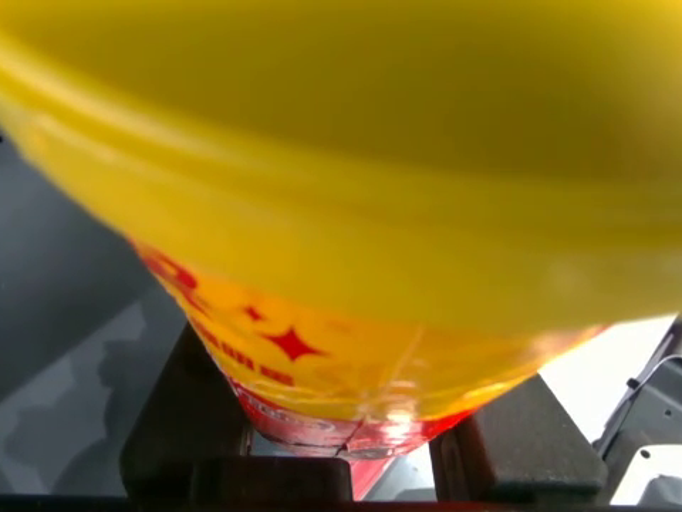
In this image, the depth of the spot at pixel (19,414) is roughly 21 cm.
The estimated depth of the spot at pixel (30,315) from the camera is 24 cm.
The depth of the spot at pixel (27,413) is 21 cm.
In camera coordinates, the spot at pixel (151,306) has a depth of 26 cm.
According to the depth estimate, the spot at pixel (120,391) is 23 cm from the camera.
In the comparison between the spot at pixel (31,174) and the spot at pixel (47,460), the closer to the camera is the spot at pixel (47,460).
